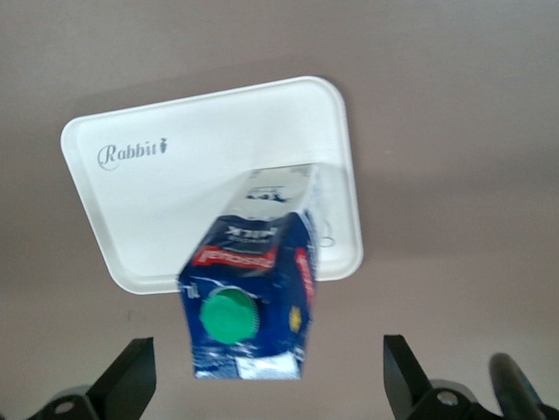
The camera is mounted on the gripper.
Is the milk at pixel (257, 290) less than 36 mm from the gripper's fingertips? no
